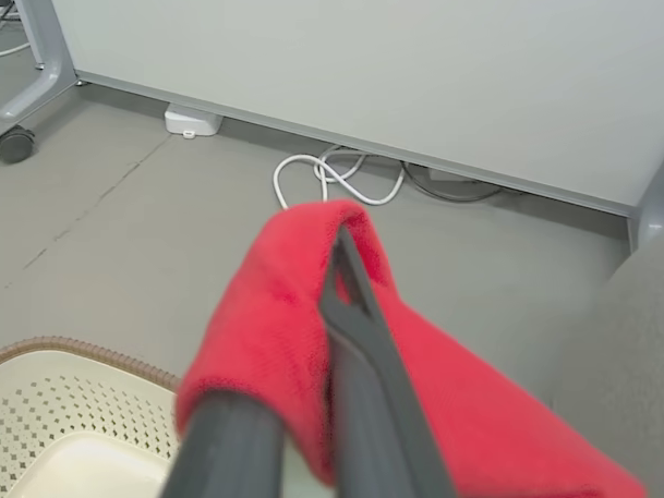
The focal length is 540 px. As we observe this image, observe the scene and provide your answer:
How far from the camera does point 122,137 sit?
2.980ft

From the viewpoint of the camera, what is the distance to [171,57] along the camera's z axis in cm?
81.8

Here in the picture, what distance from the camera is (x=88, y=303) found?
2.244 ft

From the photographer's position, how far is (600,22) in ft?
1.870

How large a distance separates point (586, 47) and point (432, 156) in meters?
0.252

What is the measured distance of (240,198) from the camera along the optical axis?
0.820 meters

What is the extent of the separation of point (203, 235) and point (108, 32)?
0.382 meters

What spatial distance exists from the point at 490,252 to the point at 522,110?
20.5 cm

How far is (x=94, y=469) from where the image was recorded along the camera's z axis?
21.14 inches

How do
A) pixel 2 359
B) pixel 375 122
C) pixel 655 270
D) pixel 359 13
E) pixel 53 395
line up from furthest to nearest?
pixel 375 122
pixel 359 13
pixel 53 395
pixel 2 359
pixel 655 270

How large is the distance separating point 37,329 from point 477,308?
55.7 cm

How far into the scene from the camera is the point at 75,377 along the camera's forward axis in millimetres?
490

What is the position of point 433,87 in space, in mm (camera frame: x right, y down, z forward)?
(133, -214, 699)

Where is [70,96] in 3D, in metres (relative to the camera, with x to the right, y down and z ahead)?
(-0.506, -0.293, 0.986)

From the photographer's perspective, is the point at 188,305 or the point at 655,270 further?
the point at 188,305

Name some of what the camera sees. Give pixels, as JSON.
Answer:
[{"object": "cloth", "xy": [276, 333]}]

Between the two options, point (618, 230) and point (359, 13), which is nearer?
point (359, 13)

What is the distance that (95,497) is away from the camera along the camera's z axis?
0.521 m
